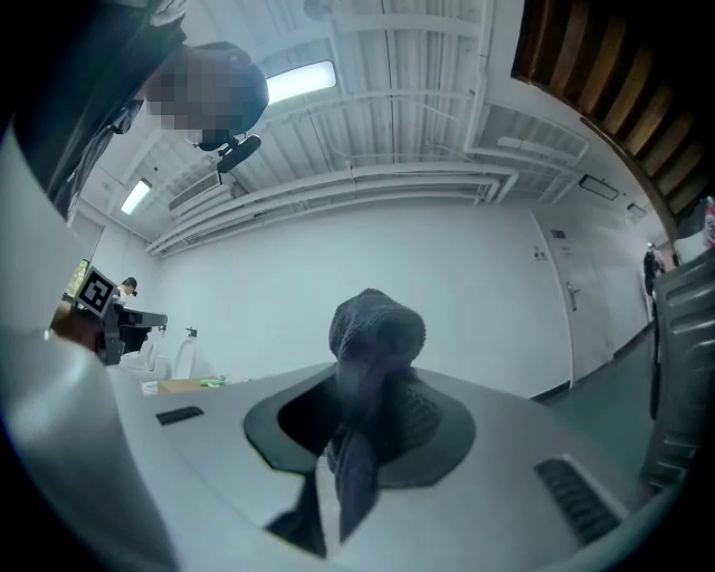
Input: What depth does the camera see point <466, 294> at in meters? Roughly is fine.
Output: 1.3 meters
Input: Give the depth of point <410, 261> relative to the camera. Give it in meters. Roughly is fine.
Output: 1.5 meters
Input: Depth check: which is nearer the camera, point <332, 249> or the cloth at <374, 334>?
Output: the cloth at <374, 334>
